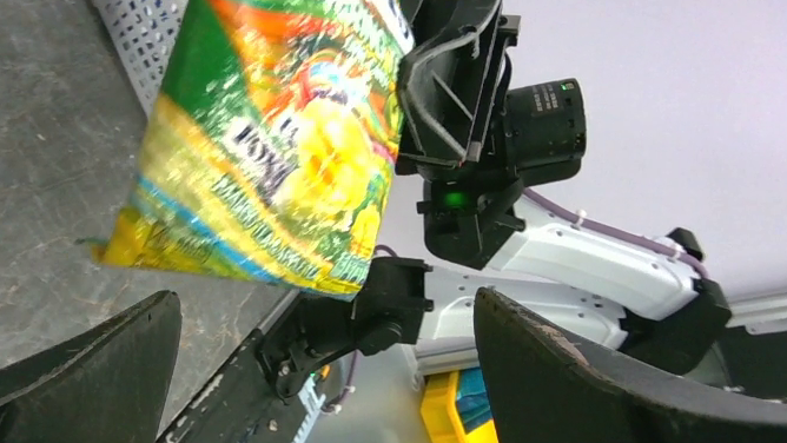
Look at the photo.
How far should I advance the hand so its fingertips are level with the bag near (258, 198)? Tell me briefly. 0.025 meters or so.
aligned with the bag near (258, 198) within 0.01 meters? no
